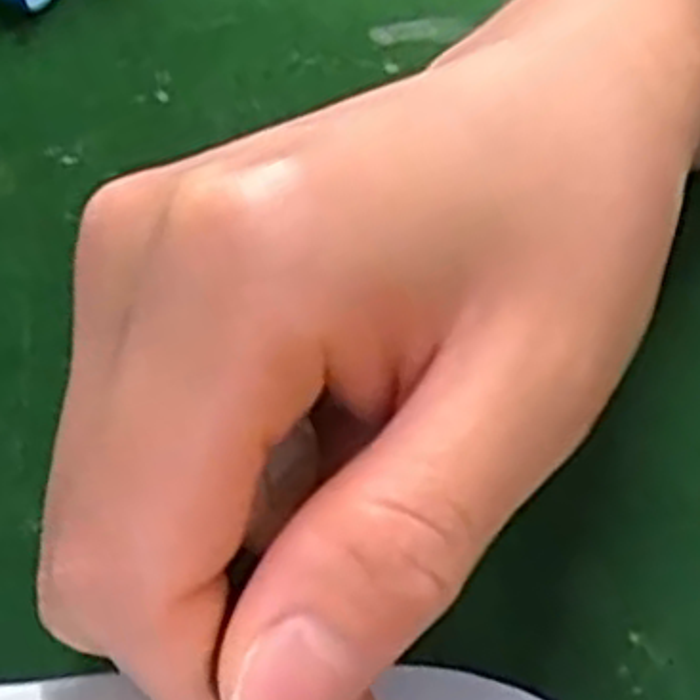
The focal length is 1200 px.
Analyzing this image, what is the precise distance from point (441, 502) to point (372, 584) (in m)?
0.01

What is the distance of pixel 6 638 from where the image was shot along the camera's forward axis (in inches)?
8.71

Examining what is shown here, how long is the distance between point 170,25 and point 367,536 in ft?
0.86

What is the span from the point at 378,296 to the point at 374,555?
0.03 m

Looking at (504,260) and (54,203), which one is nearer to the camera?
(504,260)

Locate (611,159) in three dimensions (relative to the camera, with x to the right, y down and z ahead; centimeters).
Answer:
(3.6, -2.6, 17.5)

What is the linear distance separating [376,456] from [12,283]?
0.16 metres

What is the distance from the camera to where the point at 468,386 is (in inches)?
5.90

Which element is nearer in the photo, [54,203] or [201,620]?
[201,620]

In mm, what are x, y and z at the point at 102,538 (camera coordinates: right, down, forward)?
(-28, 22, 134)

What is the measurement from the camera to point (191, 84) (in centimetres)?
34.8

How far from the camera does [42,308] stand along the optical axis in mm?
279

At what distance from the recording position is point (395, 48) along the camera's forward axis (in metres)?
0.37

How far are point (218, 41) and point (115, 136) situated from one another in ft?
0.18

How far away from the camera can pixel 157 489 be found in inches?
5.27

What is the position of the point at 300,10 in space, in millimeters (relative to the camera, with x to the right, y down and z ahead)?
(-16, -105, 379)

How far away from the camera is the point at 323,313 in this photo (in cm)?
14.0

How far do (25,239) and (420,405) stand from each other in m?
0.17

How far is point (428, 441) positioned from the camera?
0.480 feet

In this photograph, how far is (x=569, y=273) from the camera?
0.521 feet
